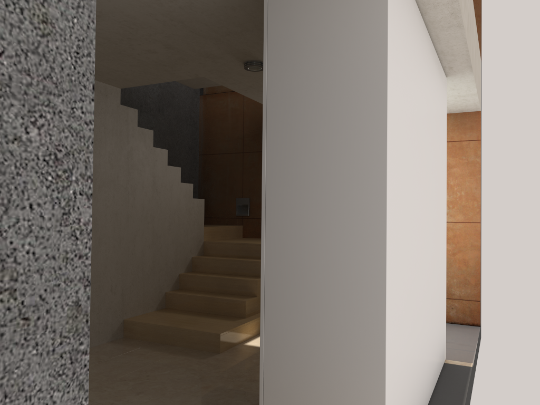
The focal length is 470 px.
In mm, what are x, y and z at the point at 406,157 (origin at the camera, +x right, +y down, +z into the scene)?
(704, -229, 2407)

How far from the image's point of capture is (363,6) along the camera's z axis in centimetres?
206

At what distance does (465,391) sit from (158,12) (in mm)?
3333

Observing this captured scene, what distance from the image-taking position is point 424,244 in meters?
2.97

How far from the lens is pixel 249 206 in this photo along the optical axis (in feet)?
22.5

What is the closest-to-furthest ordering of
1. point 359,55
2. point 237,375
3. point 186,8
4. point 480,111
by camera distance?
1. point 359,55
2. point 186,8
3. point 237,375
4. point 480,111

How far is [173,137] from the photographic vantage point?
670 centimetres

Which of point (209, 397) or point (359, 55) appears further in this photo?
point (209, 397)

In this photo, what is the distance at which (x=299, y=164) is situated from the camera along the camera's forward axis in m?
2.17

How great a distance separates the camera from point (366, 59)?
2045 mm

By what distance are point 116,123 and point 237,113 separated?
2619mm

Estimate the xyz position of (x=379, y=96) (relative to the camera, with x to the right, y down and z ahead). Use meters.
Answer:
(0.47, -0.46, 2.02)

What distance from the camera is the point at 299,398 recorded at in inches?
84.5

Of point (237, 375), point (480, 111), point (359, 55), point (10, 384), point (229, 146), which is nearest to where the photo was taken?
point (10, 384)

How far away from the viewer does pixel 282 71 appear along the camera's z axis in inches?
87.6

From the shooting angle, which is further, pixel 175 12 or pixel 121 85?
pixel 121 85

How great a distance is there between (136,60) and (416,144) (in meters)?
2.38

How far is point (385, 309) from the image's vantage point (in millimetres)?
1983

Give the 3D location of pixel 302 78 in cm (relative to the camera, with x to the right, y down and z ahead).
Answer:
(15, -58, 218)

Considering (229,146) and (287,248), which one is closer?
(287,248)

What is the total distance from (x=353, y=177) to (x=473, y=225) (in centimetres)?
402

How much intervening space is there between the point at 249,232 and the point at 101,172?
281cm

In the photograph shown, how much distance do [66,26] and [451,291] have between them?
19.4 ft
